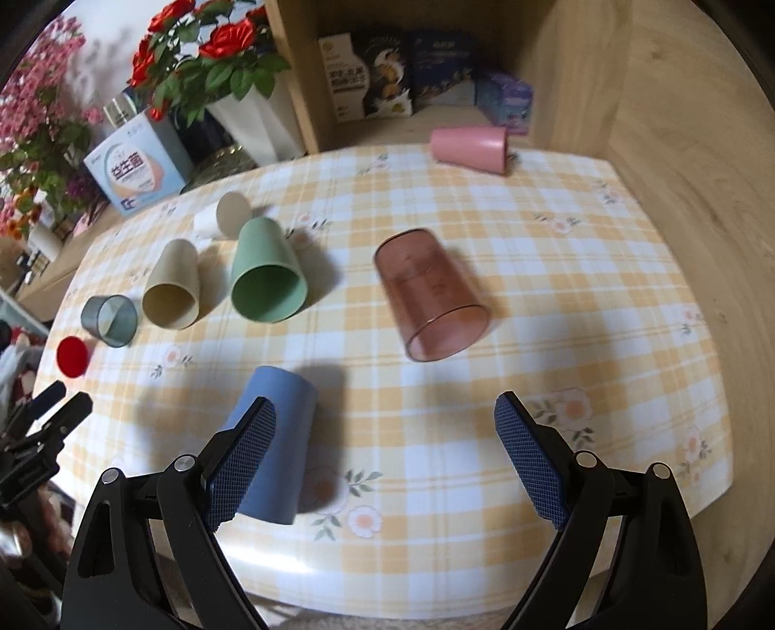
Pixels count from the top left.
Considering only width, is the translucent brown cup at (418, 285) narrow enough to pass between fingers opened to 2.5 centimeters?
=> no
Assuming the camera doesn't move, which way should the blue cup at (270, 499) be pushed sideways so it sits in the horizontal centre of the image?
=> right
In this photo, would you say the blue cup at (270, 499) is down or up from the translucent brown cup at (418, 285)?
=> down
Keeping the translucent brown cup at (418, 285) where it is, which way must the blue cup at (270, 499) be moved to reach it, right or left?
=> right
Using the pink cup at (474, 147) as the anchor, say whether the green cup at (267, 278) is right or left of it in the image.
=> left
